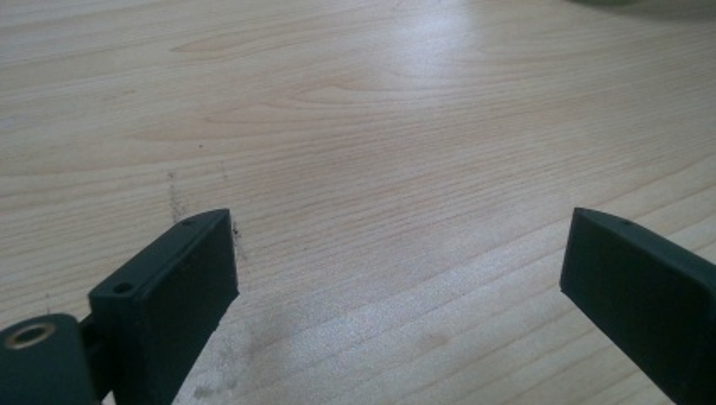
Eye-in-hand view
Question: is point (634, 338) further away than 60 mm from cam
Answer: Yes.

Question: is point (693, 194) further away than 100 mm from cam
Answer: Yes.

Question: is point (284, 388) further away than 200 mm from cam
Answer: No.

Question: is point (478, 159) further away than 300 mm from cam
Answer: No.

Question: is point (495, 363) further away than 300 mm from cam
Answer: No.

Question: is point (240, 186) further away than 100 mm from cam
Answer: Yes.

